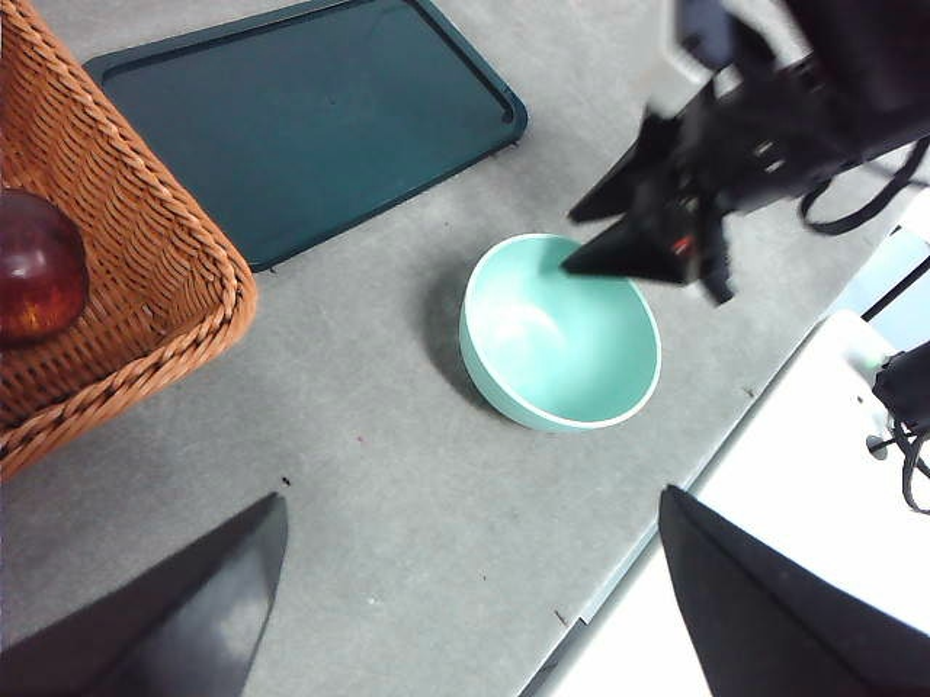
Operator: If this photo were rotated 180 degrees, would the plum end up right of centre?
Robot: yes
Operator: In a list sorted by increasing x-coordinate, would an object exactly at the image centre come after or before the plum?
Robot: after
